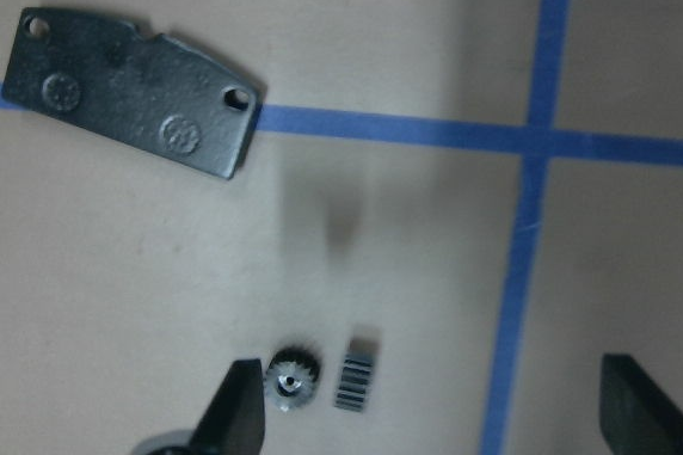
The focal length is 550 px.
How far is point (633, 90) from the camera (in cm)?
19.8
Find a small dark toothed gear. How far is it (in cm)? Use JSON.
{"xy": [290, 382], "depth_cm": 21.9}
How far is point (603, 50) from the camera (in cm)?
19.6
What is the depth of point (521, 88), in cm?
20.0
